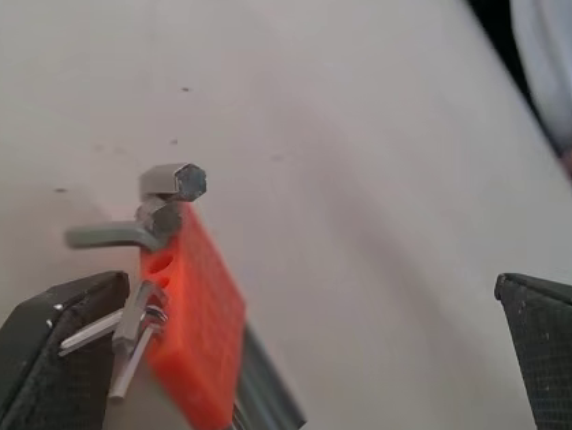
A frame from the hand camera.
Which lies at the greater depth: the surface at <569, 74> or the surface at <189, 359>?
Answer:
the surface at <569, 74>
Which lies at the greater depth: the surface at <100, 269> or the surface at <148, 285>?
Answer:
the surface at <100, 269>
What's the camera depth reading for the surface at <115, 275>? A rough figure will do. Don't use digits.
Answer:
nine centimetres
